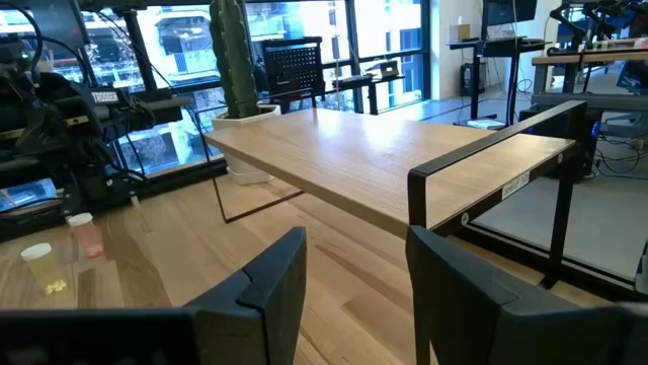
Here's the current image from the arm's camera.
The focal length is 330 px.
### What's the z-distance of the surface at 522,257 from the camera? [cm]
37.0 centimetres

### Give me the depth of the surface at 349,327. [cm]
30.6 centimetres

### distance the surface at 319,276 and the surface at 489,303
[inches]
13.2 inches

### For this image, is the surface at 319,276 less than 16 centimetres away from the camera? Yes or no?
no

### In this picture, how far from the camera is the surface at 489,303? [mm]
61 millimetres

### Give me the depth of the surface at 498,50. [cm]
301.7 centimetres

